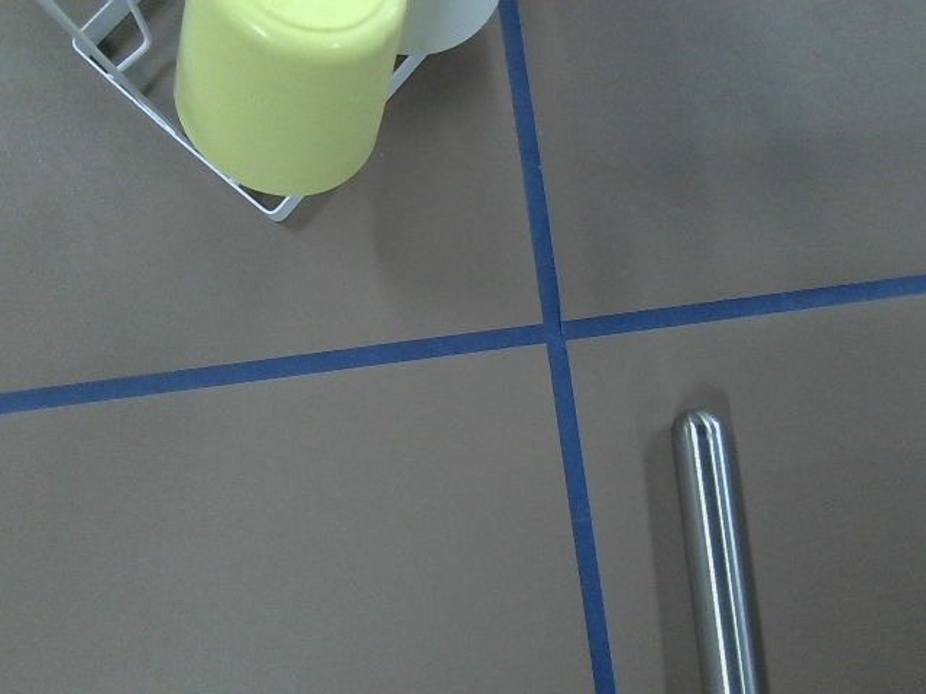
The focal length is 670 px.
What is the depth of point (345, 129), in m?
0.225
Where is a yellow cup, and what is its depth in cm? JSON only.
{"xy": [281, 87], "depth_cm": 19.7}
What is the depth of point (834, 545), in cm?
33.2
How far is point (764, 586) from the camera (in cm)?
33.0
